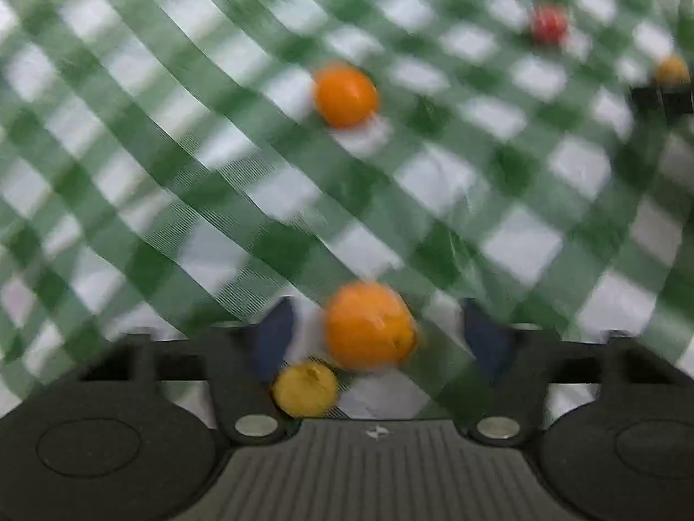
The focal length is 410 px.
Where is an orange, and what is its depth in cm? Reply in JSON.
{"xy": [371, 327], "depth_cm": 15.5}
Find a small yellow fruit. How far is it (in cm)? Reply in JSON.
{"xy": [305, 389], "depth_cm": 15.5}
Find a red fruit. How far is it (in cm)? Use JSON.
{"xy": [548, 25], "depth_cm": 25.8}
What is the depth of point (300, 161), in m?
0.227
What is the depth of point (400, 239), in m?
0.197
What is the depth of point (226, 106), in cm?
26.0
